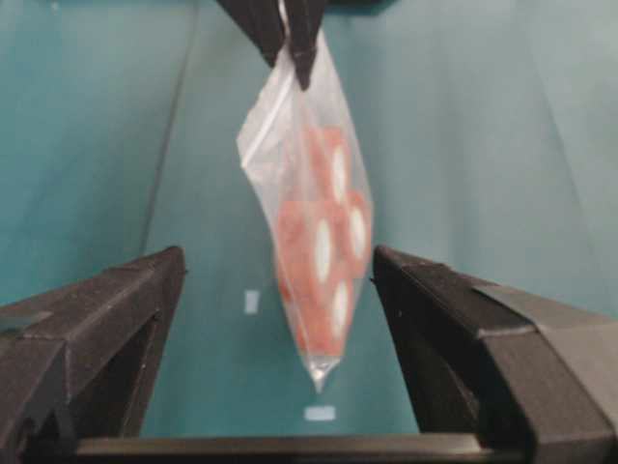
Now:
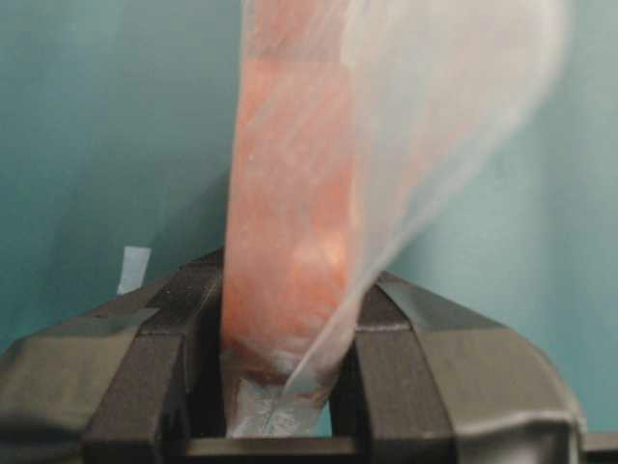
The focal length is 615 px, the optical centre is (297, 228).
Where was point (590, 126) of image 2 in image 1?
[485, 231]
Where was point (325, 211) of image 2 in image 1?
[339, 263]
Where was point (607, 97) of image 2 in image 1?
[495, 215]
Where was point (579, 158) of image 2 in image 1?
[479, 248]
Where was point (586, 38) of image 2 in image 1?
[483, 186]
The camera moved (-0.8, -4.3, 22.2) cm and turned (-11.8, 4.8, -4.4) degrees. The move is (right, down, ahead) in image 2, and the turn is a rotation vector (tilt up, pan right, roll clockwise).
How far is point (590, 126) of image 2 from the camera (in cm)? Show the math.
In image 1: (485, 231)
Lens distortion: small
With the camera's turn undone = (485, 231) rotated by (11.8, -4.8, 4.4) degrees = (437, 117)
Shift in x = 437 − 590 = -153 px
Pixels from centre = 437 − 297 = 140 px
Depth = (focal length × move right − pixels from centre × move ahead) / shift = (615 × (-0.8) − 140 × 22.2) / (-153) = (-492 − 3108) / (-153) = -3600 / (-153) = 23.5 cm
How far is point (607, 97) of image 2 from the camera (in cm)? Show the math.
In image 1: (495, 215)
Lens distortion: small
With the camera's turn undone = (495, 215) rotated by (11.8, -4.8, 4.4) degrees = (449, 101)
Shift in x = 449 − 607 = -158 px
Pixels from centre = 449 − 297 = 152 px
Depth = (focal length × move right − pixels from centre × move ahead) / shift = (615 × (-0.8) − 152 × 22.2) / (-158) = (-492 − 3374.4) / (-158) = -3866.4 / (-158) = 24.5 cm
